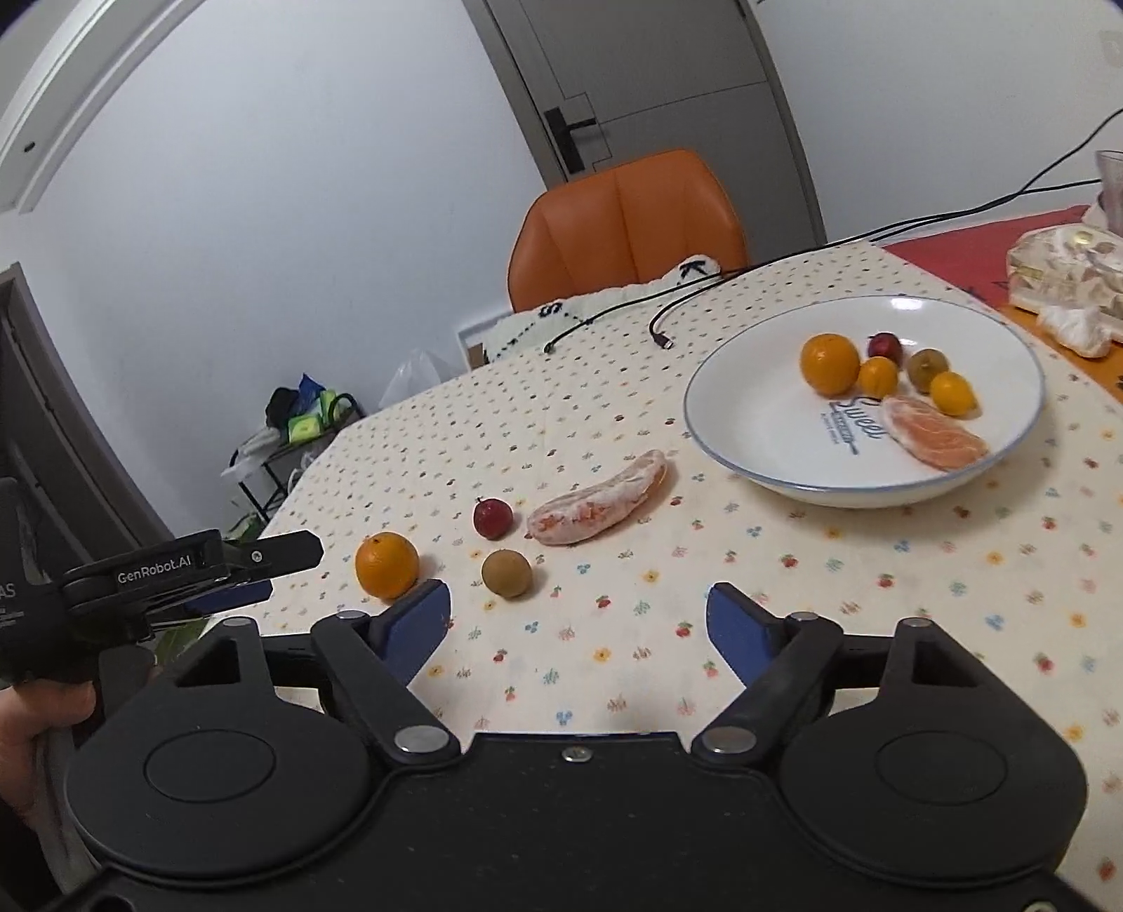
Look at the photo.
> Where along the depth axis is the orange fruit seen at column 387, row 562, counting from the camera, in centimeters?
Around 29.8 cm.
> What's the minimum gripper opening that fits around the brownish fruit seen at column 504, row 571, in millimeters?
Around 27 mm.
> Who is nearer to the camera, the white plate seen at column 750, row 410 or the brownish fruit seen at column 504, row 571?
The brownish fruit.
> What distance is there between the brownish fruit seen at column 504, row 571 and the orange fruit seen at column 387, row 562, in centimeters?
Around 8.5 cm.
